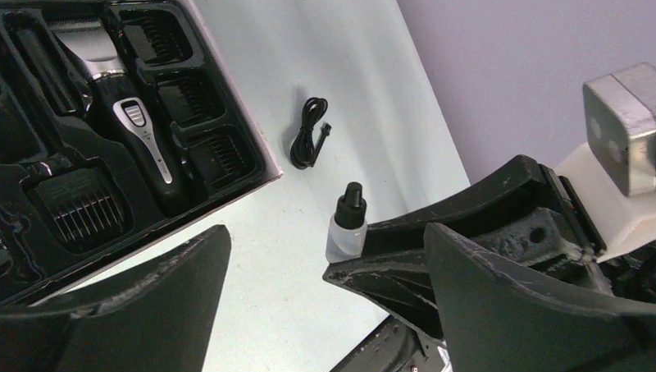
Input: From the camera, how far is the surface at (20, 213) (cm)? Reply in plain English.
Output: Along the camera's viewing axis, the surface at (20, 213) is 22.6cm out.
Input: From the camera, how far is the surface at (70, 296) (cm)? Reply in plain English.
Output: Along the camera's viewing axis, the surface at (70, 296) is 7.8cm out.
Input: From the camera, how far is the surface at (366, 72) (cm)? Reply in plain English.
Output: Along the camera's viewing axis, the surface at (366, 72) is 61.1cm out.
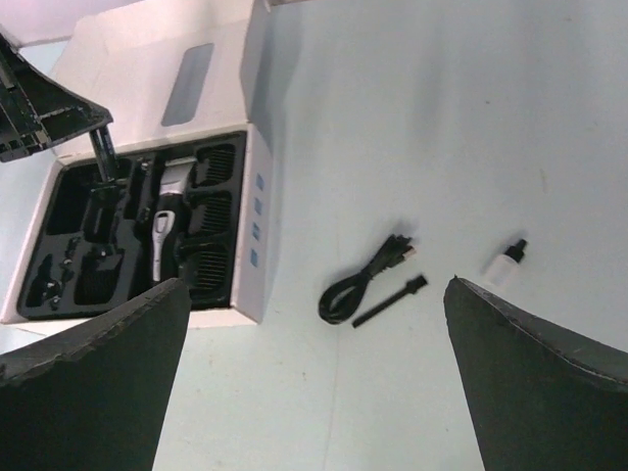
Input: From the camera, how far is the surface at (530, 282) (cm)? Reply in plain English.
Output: Along the camera's viewing axis, the surface at (530, 282) is 38.0cm out.
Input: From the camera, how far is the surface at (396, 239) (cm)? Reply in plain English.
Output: Along the camera's viewing axis, the surface at (396, 239) is 41.2cm out.
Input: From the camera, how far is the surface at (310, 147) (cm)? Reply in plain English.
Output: Along the camera's viewing axis, the surface at (310, 147) is 51.4cm out.
